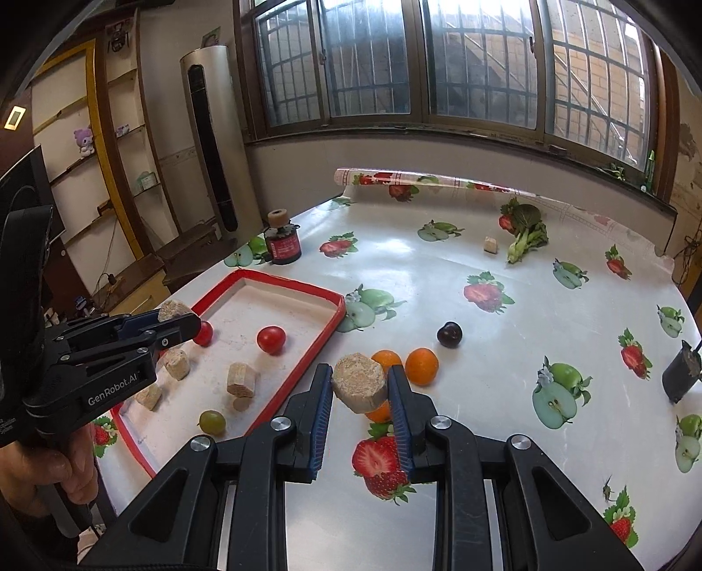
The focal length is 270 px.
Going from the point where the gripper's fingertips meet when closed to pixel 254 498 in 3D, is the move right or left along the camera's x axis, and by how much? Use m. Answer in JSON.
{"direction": "left", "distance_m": 0.025}

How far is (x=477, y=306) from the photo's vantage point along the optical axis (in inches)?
13.13

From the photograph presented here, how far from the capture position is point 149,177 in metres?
1.35

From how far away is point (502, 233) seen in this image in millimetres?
476

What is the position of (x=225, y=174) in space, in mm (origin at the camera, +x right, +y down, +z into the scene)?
(-935, -908, 1589)

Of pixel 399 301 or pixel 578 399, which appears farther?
pixel 399 301

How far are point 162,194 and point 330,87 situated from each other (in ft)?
4.57

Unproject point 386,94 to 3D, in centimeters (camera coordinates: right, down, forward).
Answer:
(16.6, -122.7, 124.3)

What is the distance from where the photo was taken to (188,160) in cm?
163.9

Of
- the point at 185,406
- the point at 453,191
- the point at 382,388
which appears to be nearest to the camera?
the point at 382,388

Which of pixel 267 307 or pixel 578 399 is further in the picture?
pixel 267 307

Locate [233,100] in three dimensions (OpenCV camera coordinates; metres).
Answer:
(-0.886, -1.440, 1.369)

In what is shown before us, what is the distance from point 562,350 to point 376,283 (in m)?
0.27

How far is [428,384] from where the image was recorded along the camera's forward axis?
0.845 feet

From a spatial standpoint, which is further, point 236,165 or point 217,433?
point 236,165

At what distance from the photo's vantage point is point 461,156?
107.6 cm

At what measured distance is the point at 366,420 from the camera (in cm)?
23.7

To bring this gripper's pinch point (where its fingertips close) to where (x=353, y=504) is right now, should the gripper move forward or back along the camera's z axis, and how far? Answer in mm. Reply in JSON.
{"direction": "forward", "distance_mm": 46}

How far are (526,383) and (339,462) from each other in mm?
206

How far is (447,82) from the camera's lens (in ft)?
3.31

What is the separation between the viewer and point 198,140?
4.551 ft

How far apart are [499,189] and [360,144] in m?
1.14

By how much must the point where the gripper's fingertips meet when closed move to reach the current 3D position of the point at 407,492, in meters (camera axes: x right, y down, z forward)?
(0.040, 0.119, 0.051)

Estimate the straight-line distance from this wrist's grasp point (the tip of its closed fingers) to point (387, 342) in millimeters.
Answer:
178

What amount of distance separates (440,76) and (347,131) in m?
0.62

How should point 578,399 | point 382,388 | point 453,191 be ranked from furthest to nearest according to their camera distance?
point 453,191 > point 578,399 > point 382,388

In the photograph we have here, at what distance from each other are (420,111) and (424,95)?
102 mm
